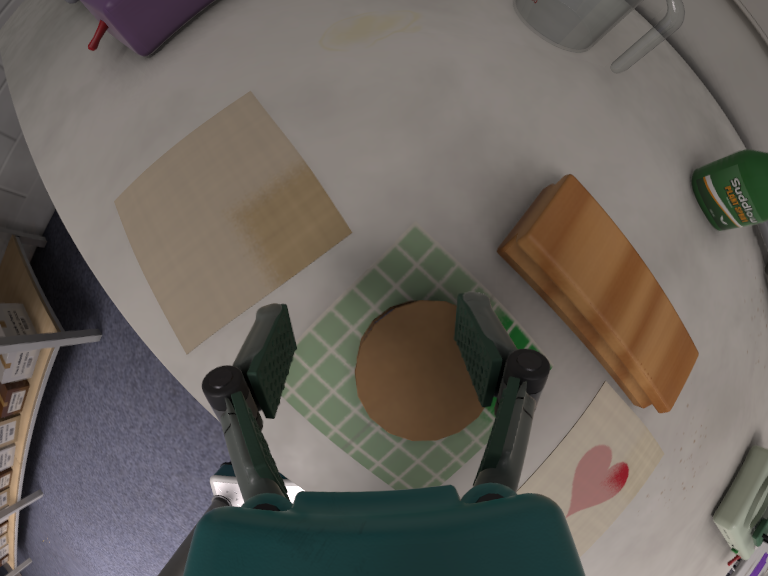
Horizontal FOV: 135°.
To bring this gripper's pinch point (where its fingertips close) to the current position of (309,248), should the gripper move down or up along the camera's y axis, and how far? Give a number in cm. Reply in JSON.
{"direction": "up", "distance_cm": 4.5}

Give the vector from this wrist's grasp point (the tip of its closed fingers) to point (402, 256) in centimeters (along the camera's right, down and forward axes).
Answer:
(1.6, -4.0, 8.1)

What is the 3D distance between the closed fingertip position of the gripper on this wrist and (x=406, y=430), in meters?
0.07

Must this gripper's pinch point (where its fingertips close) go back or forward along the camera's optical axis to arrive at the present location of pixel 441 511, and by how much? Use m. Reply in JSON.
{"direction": "back", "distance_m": 0.087}

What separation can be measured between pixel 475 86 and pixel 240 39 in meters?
0.21

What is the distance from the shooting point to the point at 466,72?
0.23m

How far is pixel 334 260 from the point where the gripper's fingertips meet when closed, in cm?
9.2

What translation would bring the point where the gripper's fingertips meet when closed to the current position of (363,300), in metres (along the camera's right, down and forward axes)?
(-0.009, -0.011, 0.078)

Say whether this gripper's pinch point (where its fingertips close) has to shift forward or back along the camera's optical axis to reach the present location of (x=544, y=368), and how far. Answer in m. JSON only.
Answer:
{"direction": "back", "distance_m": 0.043}

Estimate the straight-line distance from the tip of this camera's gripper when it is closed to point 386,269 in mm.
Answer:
86

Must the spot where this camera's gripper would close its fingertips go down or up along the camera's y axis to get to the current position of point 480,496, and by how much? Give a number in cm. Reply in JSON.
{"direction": "down", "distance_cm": 2.6}

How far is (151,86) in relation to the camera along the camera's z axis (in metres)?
0.21

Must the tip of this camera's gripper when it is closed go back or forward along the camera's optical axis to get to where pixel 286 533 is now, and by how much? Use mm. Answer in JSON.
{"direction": "back", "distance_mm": 93}

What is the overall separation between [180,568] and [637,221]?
105.7 centimetres

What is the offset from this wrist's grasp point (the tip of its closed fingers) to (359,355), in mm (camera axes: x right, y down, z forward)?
(-9, 17, 37)

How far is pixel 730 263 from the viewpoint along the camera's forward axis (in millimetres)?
241

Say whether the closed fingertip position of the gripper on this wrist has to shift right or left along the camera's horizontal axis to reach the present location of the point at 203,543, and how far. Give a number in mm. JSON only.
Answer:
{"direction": "left", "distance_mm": 27}

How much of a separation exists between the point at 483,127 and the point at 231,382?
0.24 m

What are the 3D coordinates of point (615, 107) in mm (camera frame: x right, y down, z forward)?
(233, -182, 236)

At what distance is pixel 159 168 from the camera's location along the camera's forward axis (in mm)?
208
